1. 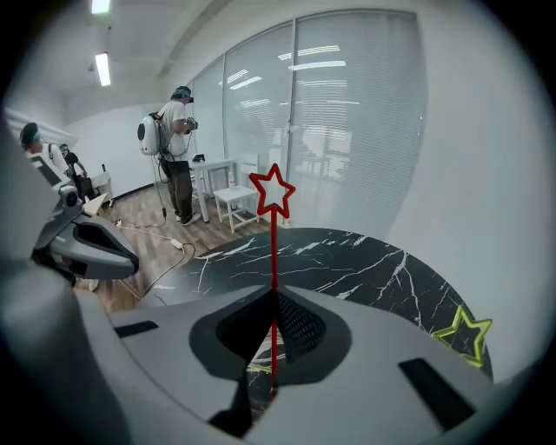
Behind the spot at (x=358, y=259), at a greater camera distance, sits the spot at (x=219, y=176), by 66.0 in.
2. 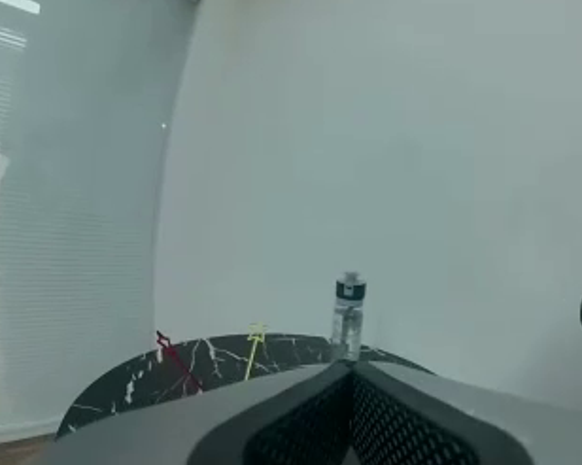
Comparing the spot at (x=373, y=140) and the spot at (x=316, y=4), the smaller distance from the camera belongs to the spot at (x=373, y=140).
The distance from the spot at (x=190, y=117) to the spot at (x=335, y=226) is 42.3 in.
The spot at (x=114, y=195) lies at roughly 52.8 in from the camera.
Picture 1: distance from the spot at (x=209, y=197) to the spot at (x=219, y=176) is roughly 25.6 in
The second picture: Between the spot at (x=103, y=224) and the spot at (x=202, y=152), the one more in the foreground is the spot at (x=103, y=224).
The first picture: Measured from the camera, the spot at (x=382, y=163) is 31.6 in away.
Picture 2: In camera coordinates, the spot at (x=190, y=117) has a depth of 60.3 in.
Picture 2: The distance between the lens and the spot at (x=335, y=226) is 40.7 in.
